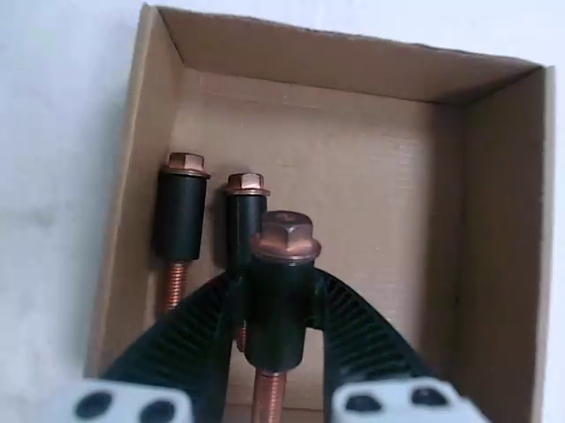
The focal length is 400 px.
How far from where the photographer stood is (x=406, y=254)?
0.194 metres

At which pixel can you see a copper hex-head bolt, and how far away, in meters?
(282,236), 0.114 meters

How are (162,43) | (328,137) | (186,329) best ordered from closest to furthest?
(186,329) → (162,43) → (328,137)

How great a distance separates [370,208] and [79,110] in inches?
5.58

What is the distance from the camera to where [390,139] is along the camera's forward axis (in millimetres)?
196

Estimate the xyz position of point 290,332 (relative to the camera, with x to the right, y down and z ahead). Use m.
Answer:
(0.000, 0.037, 0.121)

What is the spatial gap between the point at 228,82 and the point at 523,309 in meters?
0.159

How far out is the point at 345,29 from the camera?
196 mm

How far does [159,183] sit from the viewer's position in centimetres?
16.6

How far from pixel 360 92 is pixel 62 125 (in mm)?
138

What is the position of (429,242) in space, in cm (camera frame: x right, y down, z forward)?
(6.9, 1.5, 19.6)

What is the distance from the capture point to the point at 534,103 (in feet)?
0.528

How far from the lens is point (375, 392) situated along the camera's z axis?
75 millimetres

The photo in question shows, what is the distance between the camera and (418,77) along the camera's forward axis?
17.4 centimetres

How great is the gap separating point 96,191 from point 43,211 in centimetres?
2.3

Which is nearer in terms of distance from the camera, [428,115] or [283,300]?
[283,300]

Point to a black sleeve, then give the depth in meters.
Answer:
(275,327), 0.120 meters

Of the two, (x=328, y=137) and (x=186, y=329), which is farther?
(x=328, y=137)

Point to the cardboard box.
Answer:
(499, 221)

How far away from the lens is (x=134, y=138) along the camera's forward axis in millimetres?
136
